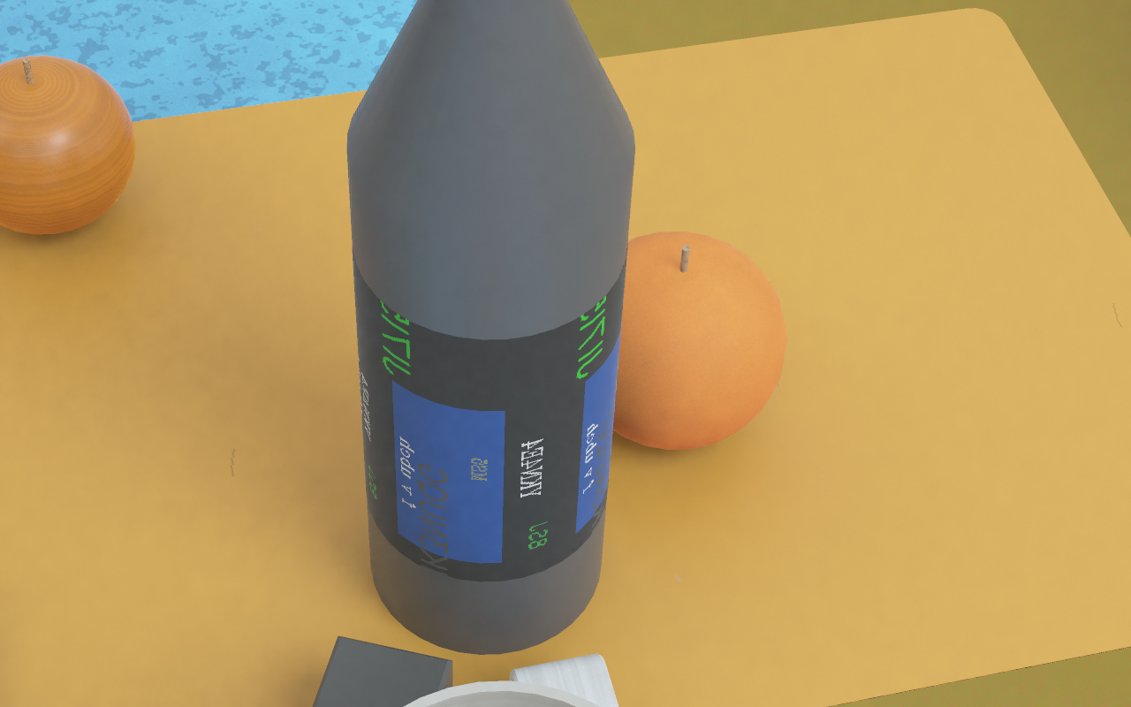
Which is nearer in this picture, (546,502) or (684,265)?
(546,502)

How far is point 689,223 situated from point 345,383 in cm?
15.0

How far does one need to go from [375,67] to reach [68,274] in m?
0.159

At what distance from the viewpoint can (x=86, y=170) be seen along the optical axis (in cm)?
75.3

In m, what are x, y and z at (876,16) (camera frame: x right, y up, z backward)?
(0.344, 0.374, -2.353)

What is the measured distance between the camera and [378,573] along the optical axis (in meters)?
0.676

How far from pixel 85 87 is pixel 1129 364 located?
388 mm

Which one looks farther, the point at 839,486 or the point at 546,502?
the point at 839,486

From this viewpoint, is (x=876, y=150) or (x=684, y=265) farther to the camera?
(x=876, y=150)

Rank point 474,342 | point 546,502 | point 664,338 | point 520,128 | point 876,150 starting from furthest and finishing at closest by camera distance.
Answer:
point 876,150
point 664,338
point 546,502
point 474,342
point 520,128

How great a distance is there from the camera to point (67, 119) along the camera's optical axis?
0.748 m

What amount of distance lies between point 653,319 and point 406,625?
126mm

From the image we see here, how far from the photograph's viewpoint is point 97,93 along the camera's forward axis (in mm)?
761

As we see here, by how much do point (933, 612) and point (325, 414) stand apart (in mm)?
217

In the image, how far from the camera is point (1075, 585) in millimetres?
699

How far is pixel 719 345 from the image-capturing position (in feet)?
2.243

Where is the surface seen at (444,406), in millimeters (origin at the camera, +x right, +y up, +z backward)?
(-33, -14, -584)

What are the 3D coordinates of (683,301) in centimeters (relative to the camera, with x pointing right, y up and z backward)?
(3.8, 1.7, -68.5)

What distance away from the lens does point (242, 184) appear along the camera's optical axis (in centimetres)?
81.0

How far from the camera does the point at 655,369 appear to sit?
2.242ft

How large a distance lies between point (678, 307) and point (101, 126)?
0.224 meters

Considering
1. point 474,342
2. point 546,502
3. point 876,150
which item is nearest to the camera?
point 474,342

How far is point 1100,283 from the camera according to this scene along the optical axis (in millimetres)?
791
